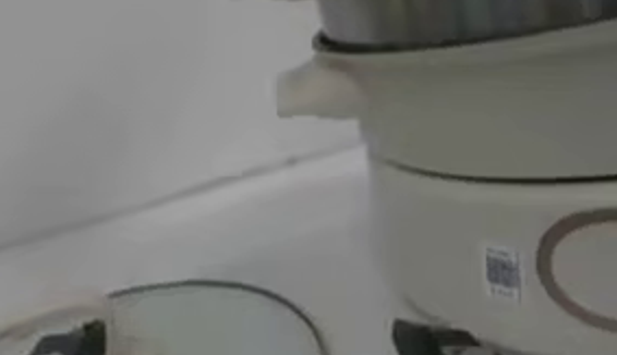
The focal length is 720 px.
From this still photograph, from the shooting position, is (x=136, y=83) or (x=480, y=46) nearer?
(x=480, y=46)

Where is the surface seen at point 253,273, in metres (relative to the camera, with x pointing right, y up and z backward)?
(-0.039, -0.066, -0.500)

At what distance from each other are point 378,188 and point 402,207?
0.029 meters

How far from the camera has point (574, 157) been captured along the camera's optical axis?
10.76 inches

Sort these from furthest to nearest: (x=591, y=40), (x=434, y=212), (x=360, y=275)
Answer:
(x=360, y=275) > (x=434, y=212) > (x=591, y=40)

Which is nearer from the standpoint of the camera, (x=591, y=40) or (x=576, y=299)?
(x=591, y=40)

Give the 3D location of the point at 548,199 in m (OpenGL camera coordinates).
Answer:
(0.088, -0.008, -0.282)

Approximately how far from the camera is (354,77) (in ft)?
1.082

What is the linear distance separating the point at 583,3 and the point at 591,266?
0.097 m

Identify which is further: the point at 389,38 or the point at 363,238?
the point at 363,238

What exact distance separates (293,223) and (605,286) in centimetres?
31.5

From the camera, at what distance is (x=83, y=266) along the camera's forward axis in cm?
59.7

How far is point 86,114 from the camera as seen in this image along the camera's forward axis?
0.683 meters

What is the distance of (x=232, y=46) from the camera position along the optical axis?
0.684m

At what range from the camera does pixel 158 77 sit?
26.86 inches

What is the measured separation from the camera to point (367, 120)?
346 mm

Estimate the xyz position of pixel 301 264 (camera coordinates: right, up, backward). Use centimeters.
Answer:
(-0.6, -5.9, -49.2)

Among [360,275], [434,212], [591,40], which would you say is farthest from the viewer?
[360,275]

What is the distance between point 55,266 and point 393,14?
1.426ft

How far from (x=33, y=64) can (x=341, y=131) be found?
0.307m

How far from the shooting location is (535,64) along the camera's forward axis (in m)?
0.263

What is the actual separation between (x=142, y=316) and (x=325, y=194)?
0.206 m

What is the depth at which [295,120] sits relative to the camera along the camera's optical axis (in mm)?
713
